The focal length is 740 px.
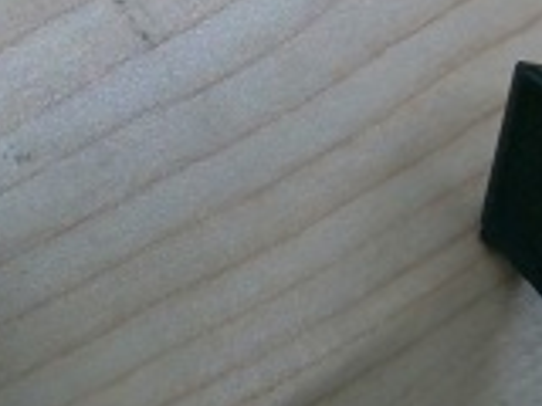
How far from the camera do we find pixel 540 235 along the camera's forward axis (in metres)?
0.092

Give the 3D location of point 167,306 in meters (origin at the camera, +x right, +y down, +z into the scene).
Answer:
(-0.014, 0.013, 0.097)

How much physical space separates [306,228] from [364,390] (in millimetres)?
22

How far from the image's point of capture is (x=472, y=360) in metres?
0.104

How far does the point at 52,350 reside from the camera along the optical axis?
0.092 metres

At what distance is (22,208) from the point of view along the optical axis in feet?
0.317

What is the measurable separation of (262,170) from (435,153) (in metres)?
0.025

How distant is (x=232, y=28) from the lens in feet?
0.364

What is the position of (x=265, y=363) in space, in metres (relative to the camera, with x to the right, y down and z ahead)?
(-0.001, 0.020, 0.098)

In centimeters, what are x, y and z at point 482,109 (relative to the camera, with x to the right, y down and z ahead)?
(3.1, -1.4, 11.5)

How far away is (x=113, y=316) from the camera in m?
0.095

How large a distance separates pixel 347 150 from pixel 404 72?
0.016 m

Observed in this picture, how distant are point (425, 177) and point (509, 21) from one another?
0.031 metres

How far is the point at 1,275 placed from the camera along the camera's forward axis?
9.3 cm

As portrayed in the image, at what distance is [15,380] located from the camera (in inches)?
3.56

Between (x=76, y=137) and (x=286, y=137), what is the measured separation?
0.030m

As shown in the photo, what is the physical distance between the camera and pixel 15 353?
3.59 inches

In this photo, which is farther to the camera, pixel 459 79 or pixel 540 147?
pixel 459 79

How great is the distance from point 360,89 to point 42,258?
5.3 centimetres
